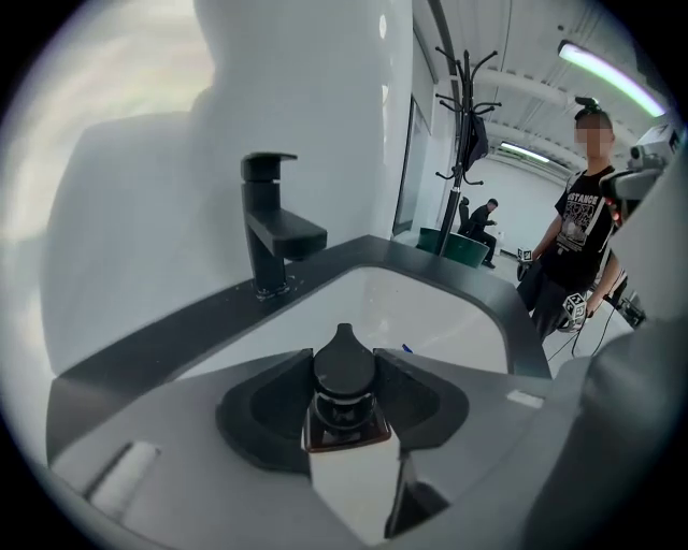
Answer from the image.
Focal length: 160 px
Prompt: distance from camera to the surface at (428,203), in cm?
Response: The surface at (428,203) sits about 199.3 centimetres away.

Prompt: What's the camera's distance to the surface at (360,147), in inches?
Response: I'd estimate 14.3 inches.

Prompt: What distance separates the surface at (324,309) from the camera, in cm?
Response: I'd estimate 25.7 centimetres.

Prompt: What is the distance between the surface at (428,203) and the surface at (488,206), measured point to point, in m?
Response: The distance is about 1.778 metres.

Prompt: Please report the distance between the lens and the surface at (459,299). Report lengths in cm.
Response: 27.0 centimetres, roughly.

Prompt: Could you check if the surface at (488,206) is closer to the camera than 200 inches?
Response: Yes.

